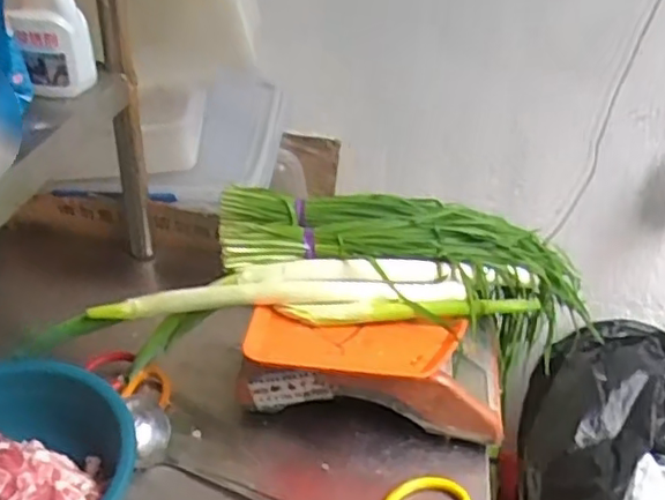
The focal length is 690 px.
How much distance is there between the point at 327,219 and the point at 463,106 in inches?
16.13

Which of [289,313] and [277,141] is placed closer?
[289,313]

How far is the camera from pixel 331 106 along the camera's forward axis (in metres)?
1.15

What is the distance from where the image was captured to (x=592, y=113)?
1.16m

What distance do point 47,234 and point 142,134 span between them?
0.22m

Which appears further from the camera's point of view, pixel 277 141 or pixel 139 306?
pixel 277 141

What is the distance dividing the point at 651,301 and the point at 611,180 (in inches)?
11.33

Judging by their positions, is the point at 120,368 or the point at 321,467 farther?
the point at 120,368

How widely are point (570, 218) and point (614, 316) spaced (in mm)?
275

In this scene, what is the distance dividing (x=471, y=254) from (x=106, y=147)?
0.48m

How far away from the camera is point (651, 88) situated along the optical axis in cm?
116.1

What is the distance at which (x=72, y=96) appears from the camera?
771 mm

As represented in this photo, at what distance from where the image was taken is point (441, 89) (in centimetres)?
108.8

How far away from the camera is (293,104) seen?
3.759 feet

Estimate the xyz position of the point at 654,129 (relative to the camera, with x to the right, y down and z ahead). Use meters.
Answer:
(0.557, -0.208, 1.192)

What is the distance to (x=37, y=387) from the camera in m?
0.68

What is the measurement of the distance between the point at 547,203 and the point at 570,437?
430 mm

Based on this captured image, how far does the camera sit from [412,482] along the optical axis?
2.307 feet

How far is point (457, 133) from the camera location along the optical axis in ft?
3.86

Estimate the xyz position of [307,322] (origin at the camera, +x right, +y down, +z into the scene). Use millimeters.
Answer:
(-26, 77, 742)

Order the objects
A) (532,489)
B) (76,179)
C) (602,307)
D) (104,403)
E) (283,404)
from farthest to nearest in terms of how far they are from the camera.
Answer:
(602,307) → (532,489) → (76,179) → (283,404) → (104,403)

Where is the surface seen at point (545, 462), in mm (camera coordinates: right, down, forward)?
(330, 328, 1082)

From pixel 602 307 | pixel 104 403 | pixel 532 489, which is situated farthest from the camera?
pixel 602 307
